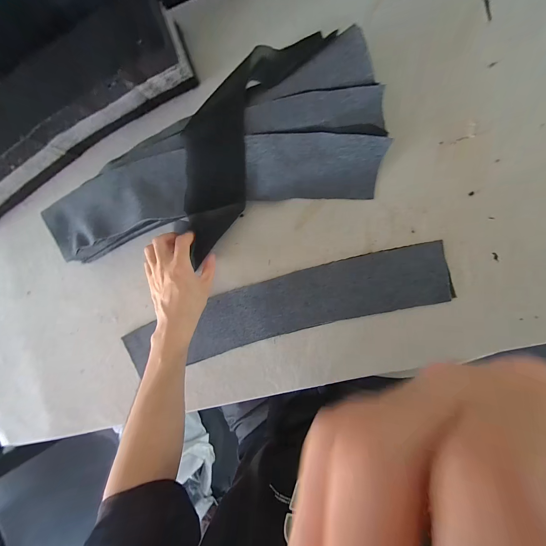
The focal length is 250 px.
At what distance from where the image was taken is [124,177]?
0.344 m

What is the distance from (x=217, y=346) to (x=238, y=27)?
490 millimetres

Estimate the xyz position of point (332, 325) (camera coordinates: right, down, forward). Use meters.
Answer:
(0.088, 0.078, 0.367)

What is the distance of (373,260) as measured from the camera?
14.12 inches

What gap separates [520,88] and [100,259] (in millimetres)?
662

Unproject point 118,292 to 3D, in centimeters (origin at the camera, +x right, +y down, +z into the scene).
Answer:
(-26.5, 3.3, 42.2)

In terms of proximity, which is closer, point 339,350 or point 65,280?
point 339,350

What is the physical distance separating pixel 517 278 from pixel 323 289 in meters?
0.258

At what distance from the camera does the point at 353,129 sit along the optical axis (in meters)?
0.313

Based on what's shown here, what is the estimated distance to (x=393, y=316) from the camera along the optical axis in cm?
35.6

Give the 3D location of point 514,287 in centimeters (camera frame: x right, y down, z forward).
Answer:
(32.7, 1.9, 33.4)

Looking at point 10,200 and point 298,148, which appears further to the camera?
point 10,200

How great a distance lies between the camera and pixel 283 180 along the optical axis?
348 millimetres

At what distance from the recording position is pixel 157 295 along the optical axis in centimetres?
33.8

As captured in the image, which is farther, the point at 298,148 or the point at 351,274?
the point at 351,274

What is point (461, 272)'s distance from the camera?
1.124 feet

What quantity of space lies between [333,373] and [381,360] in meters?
0.071

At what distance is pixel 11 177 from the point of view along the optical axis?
0.388 meters

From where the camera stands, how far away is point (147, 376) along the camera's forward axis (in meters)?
0.311

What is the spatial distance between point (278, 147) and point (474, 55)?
0.299m

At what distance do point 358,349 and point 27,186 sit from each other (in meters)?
0.603
